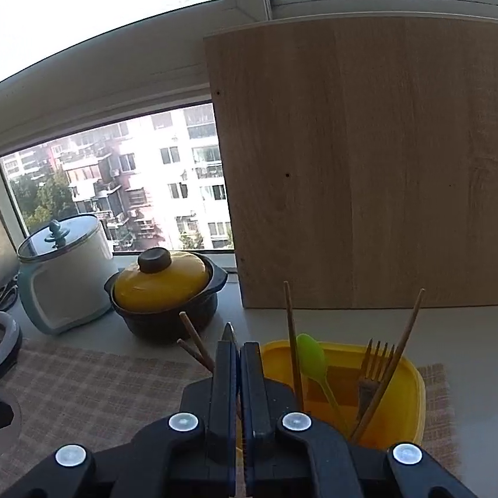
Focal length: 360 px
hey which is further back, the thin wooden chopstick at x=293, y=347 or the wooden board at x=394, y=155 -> wooden board
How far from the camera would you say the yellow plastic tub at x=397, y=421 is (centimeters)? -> 23.6
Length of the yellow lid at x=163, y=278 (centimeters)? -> 14.3
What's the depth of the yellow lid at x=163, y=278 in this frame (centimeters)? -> 50.6
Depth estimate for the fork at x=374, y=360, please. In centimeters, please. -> 25.9
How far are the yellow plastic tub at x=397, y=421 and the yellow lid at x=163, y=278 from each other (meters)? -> 0.364
